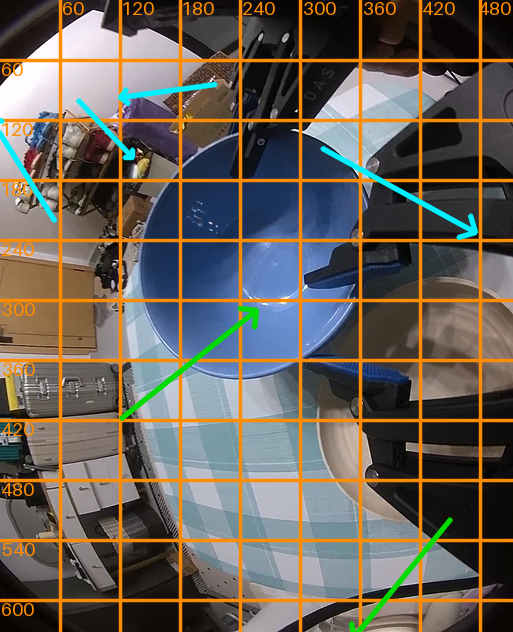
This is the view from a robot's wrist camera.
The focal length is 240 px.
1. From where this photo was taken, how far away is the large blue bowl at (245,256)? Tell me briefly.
About 0.22 m from the camera.
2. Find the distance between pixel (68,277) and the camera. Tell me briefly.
It's roughly 2.23 m from the lens.
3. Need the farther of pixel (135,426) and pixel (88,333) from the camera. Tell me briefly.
My answer is pixel (88,333).
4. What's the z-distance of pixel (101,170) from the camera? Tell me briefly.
Close to 1.26 m.
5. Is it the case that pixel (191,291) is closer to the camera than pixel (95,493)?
Yep.
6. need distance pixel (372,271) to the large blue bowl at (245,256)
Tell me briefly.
I'd say 0.16 m.
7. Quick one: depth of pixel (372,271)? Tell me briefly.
It's about 0.08 m away.
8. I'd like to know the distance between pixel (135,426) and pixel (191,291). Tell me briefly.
Estimated: 1.83 m.
